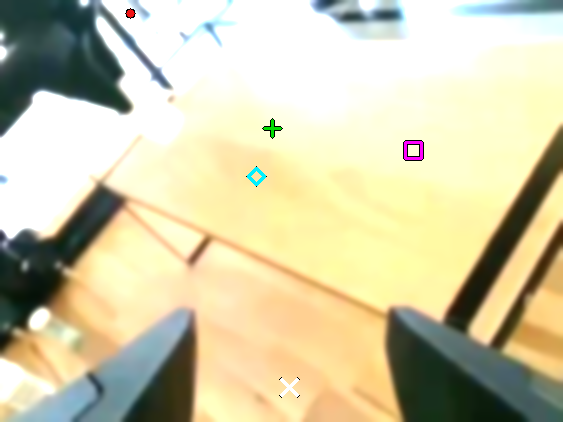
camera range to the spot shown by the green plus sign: 41.4 cm
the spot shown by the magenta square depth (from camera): 32.0 cm
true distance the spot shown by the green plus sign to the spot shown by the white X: 21.7 cm
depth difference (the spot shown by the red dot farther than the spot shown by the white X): 270.8 cm
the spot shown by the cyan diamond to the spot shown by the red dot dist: 312.7 cm
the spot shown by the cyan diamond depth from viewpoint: 38.6 cm
